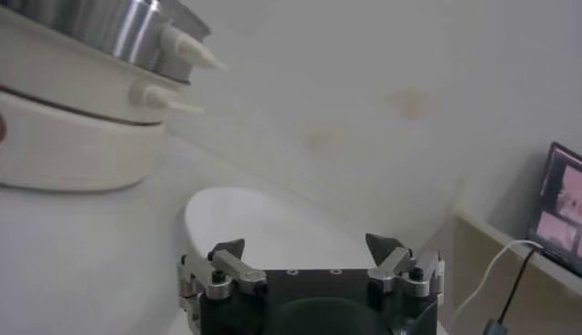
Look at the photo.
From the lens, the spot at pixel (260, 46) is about 691 mm away.
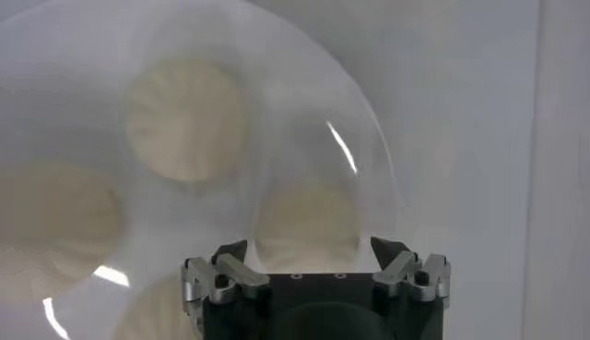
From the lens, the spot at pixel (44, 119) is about 183 mm away.
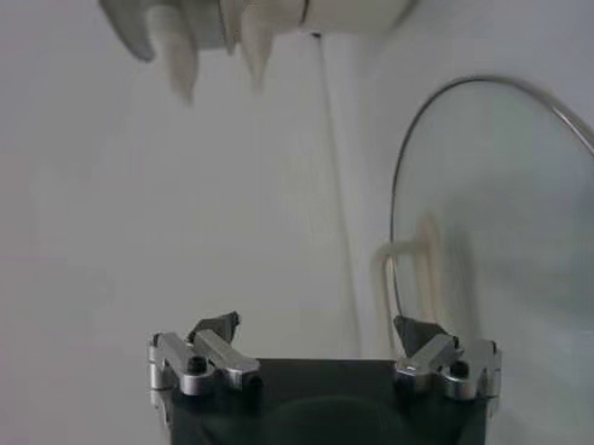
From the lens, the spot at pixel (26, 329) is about 603 mm away.
